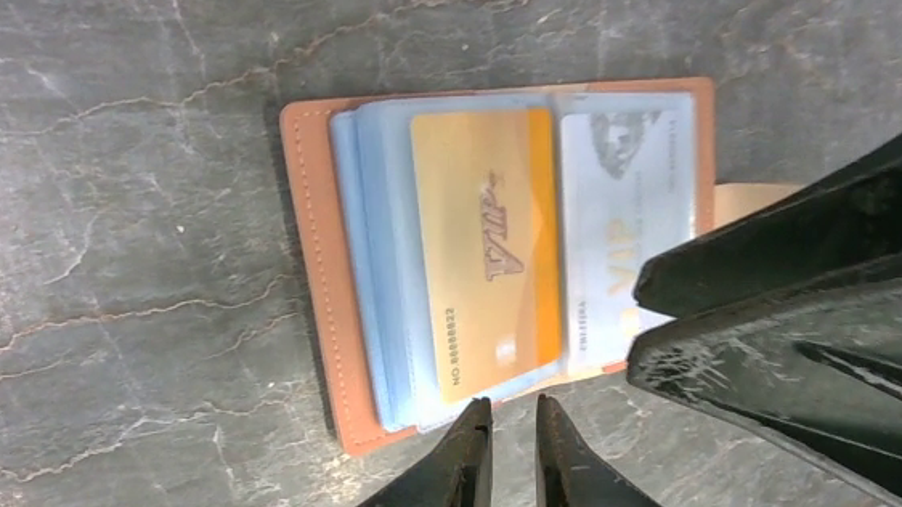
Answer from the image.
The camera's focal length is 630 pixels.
- Tell me the distance from the viewpoint to the gold card at pixel <483, 164>. I need it in centimeters. Roughly is fine. Number only.
= 19
- How long is the gold card at pixel <483, 164> please (centimeters)? Roughly is fine. Number only.
= 9
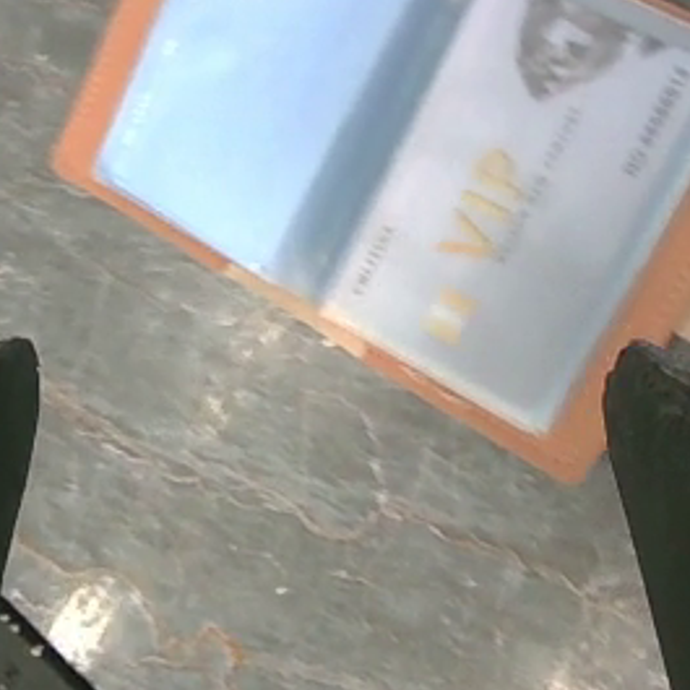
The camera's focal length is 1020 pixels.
- Tell me the distance from the viewpoint to the VIP credit card at pixel <571, 118>. I need it in centimeters. Roughly is fine. Number only.
= 22
- How long is the VIP credit card at pixel <571, 118> please (centimeters)? Roughly is fine. Number only.
= 9
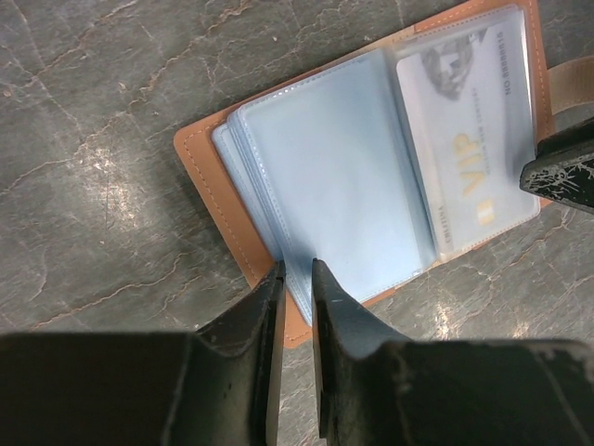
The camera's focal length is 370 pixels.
- Tell me the distance from the viewpoint to the VIP credit card at pixel <462, 78>. I need it in centimeters. Roughly is fine. Number only.
= 14
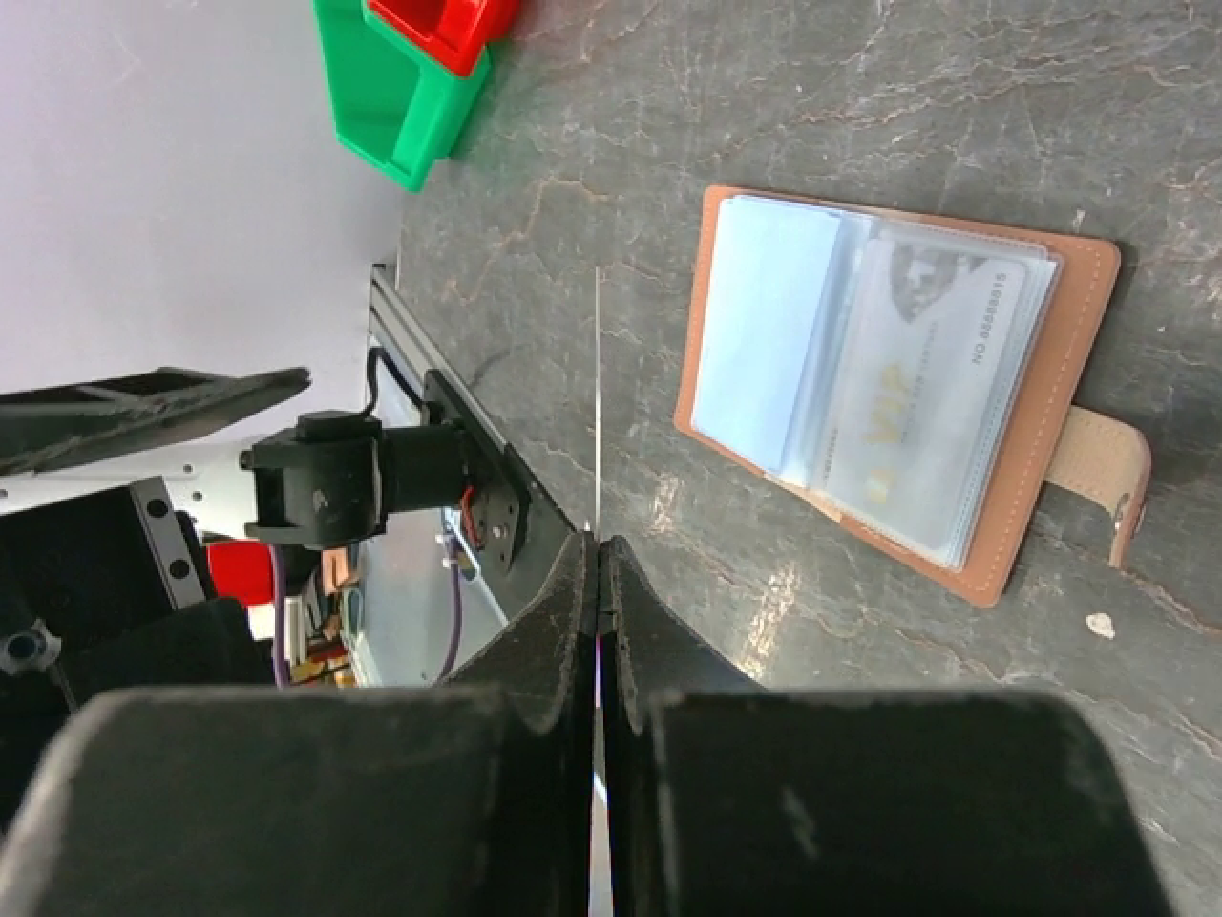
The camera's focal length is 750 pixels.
- Tell me the distance from the viewpoint to the VIP credit card at pixel <919, 396>. I need it in centimeters. Roughly is fine. Number only.
= 22
